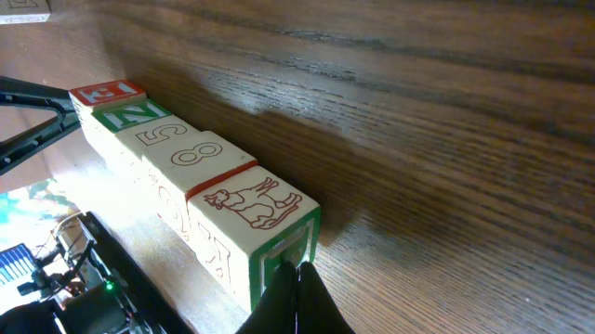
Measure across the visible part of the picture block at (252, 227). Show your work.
Real size ≈ 4.0 cm
Edges: (205, 266), (297, 191)
Size in pixels = √((297 − 205)² + (266 − 191)²) = 119 px
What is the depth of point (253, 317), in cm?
6.0
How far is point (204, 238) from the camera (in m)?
0.096
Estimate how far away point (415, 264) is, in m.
0.083
